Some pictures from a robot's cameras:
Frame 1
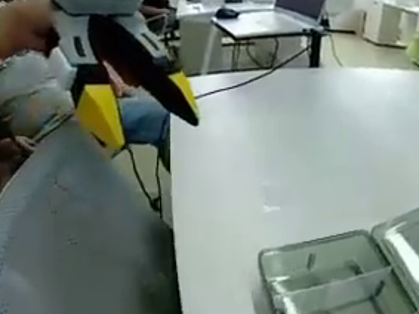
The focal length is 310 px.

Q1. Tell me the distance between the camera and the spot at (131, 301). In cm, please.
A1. It's roughly 28.6 cm from the lens.

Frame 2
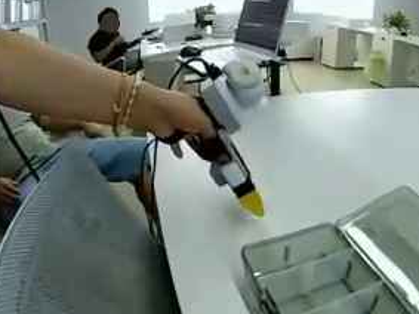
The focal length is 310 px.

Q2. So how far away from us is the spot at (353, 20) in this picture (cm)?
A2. Close to 446.0 cm.

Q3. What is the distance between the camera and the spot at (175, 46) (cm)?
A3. About 239.3 cm from the camera.

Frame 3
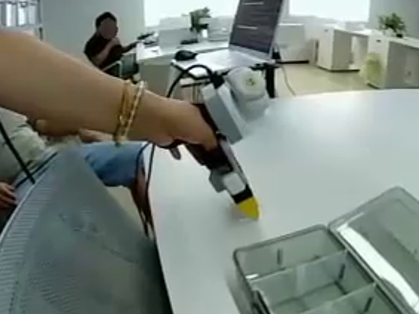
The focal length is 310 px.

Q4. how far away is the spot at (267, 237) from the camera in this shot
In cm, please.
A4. 40.5 cm.

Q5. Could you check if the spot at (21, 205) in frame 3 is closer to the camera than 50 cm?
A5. Yes.

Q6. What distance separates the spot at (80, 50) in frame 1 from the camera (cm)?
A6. The depth is 21.2 cm.

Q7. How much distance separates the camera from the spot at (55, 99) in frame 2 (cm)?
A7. About 31.2 cm from the camera.

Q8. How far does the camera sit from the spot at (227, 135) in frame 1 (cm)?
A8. Estimated at 54.6 cm.

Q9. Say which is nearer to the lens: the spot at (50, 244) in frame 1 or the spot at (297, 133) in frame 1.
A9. The spot at (50, 244) in frame 1, by the look of it.

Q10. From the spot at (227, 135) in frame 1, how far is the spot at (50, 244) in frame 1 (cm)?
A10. Straight line: 36.9 cm.

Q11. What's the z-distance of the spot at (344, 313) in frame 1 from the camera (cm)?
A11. 24.9 cm or so.

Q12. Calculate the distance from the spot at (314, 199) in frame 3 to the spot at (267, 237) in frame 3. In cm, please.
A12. Around 11.9 cm, point to point.

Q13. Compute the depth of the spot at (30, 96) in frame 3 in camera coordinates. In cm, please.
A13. The camera is 28.1 cm from the spot at (30, 96) in frame 3.

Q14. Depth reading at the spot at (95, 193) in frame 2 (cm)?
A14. The depth is 37.5 cm.

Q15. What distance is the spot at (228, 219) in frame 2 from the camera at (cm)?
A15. Somewhere near 44.7 cm.

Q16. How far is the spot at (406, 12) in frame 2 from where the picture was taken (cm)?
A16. It's roughly 445.5 cm from the lens.

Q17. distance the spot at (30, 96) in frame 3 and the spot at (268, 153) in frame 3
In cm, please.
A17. ~46.7 cm

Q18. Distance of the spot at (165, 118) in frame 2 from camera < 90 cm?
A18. Yes.

